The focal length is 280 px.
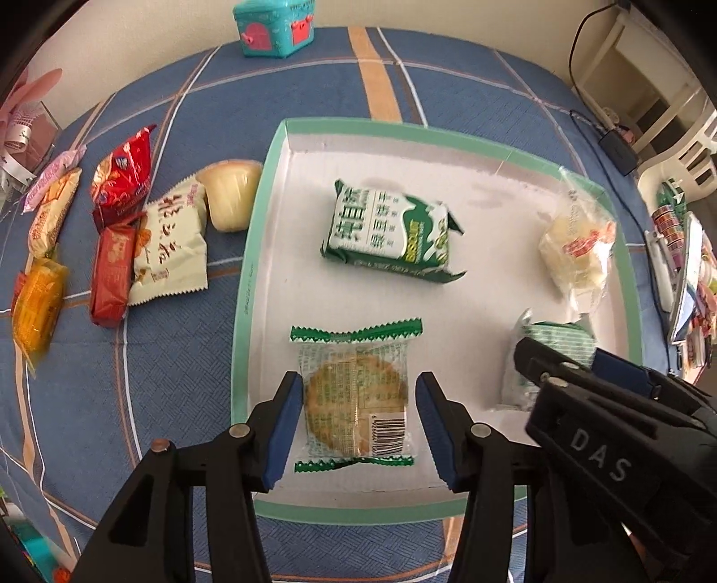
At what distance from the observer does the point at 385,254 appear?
132 mm

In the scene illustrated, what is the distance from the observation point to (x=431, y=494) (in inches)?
5.06

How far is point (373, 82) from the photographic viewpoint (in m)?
0.196

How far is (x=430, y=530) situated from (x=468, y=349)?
0.118 meters

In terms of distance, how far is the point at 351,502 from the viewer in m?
0.124

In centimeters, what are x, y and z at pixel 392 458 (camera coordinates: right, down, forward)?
(1.8, 7.5, 12.3)

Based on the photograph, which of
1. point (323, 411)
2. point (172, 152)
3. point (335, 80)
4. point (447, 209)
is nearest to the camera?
point (323, 411)

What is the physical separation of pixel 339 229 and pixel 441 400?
9.3cm

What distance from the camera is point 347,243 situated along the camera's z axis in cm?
13.3

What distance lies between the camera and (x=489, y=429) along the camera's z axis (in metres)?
0.072

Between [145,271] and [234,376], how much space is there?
0.098 meters

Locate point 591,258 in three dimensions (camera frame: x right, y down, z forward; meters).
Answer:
(0.140, -0.030, 0.119)

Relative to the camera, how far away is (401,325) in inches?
5.33

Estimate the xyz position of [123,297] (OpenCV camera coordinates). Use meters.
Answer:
(-0.144, -0.007, 0.124)

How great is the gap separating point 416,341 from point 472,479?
0.094 metres

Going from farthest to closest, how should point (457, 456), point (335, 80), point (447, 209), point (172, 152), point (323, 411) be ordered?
point (335, 80), point (172, 152), point (447, 209), point (323, 411), point (457, 456)

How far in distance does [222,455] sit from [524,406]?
0.468 ft

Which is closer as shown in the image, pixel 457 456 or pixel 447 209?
pixel 457 456

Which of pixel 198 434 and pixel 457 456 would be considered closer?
pixel 457 456

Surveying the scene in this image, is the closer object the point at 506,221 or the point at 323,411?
the point at 323,411

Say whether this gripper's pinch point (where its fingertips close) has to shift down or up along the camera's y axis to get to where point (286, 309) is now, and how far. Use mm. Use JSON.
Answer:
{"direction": "up", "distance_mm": 34}

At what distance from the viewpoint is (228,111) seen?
0.181 m

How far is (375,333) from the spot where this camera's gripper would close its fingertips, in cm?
2.5

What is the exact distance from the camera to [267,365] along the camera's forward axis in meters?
0.141

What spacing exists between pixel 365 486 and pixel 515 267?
16.7 centimetres

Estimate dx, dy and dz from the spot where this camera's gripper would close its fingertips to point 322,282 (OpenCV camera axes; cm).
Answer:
(-1.9, -4.9, 2.3)

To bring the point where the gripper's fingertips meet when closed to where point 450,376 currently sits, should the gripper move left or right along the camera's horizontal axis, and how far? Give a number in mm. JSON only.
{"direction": "right", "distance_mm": 53}
